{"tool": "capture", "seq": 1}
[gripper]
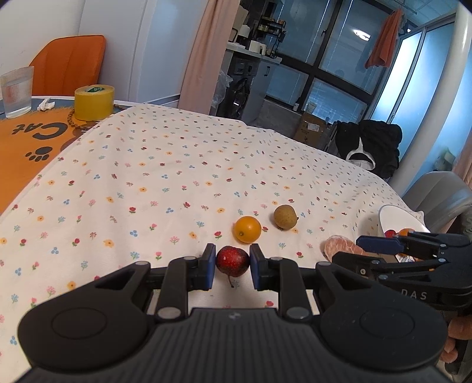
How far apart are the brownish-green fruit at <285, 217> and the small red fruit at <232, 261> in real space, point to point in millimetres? 114
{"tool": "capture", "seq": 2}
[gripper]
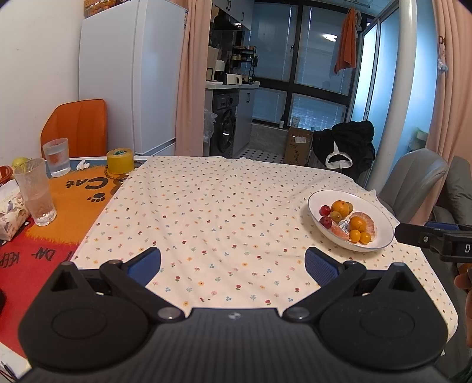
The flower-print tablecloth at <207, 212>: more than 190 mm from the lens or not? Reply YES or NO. YES.
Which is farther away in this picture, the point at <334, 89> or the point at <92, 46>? point at <334, 89>
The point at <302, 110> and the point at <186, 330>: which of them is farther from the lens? point at <302, 110>
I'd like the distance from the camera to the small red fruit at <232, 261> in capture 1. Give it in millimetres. 132
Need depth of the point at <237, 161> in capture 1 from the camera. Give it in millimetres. 320
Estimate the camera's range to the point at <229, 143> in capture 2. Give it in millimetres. 2232
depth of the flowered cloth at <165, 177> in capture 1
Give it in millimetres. 246
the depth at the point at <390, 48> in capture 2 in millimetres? 1110
